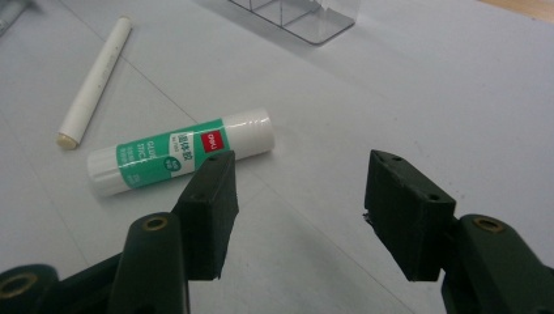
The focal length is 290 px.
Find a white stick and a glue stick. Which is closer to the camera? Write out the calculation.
White stick: pixel (85, 101), depth ≈ 19.0 cm
Glue stick: pixel (127, 166), depth ≈ 14.5 cm
Compare the depths: 14.5 < 19.0
Closer: glue stick
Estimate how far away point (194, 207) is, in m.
0.069
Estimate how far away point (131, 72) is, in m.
0.224
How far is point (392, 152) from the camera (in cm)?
17.4
